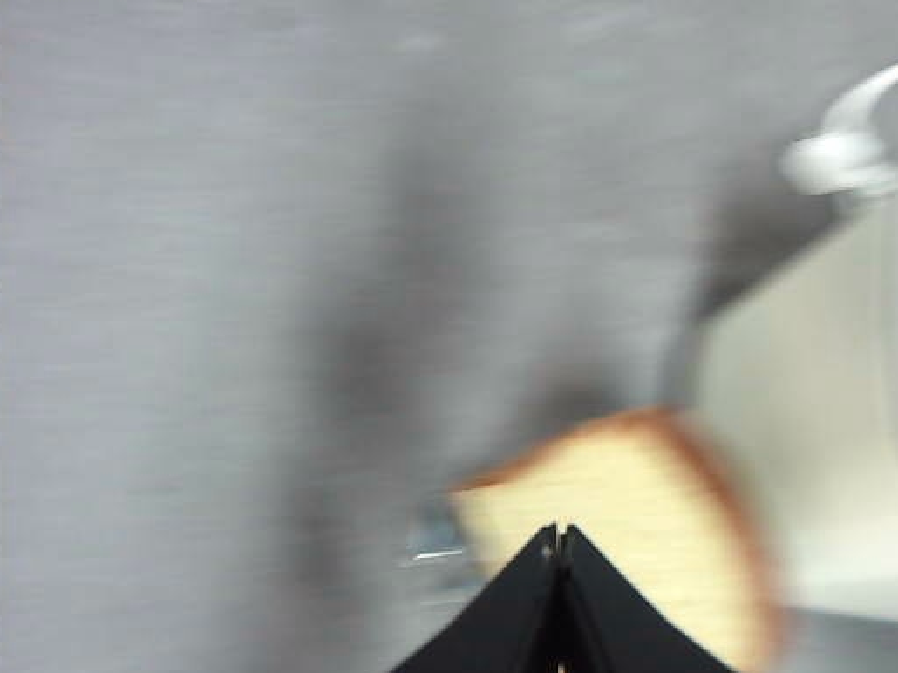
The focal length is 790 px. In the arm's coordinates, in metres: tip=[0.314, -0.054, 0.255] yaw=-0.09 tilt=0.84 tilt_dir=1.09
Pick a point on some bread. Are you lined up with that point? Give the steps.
Bread: pixel (637, 522)
Going straight down, the gripper lands at: (339, 658)
Offset right in the picture ≈ 0.074 m
Offset up in the picture ≈ 0.036 m
Picture right, in the arm's axes = (cos(yaw), sin(yaw)) = (cos(-0.09), sin(-0.09)) = (0.996, -0.090)
Picture up, in the arm's axes = (-sin(yaw), cos(yaw)) = (0.090, 0.996)
Move = offset right × picture right + offset up × picture up = 0.074 × (0.996, -0.090) + 0.036 × (0.090, 0.996) = (0.077, 0.029) m
New position = tip + move = (0.314, -0.054) + (0.077, 0.029) = (0.391, -0.025) m
Distance to move = √(0.077² + 0.029²) = 0.082 m
Lined up (within 0.02 m)? 0.082 ≥ 0.02, so no
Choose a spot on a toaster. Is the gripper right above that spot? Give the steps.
Toaster: pixel (860, 445)
Going straight down, the gripper lands at: (339, 658)
Offset right in the picture ≈ 0.130 m
Offset up in the picture ≈ 0.056 m
Picture right, in the arm's axes = (cos(yaw), sin(yaw)) = (cos(-0.09), sin(-0.09)) = (0.996, -0.090)
Picture up, in the arm's axes = (-sin(yaw), cos(yaw)) = (0.090, 0.996)
Move = offset right × picture right + offset up × picture up = 0.130 × (0.996, -0.090) + 0.056 × (0.090, 0.996) = (0.135, 0.044) m
New position = tip + move = (0.314, -0.054) + (0.135, 0.044) = (0.449, -0.010) m
Distance to move = √(0.135² + 0.044²) = 0.142 m
Lined up (within 0.02 m)? 0.142 ≥ 0.02, so no
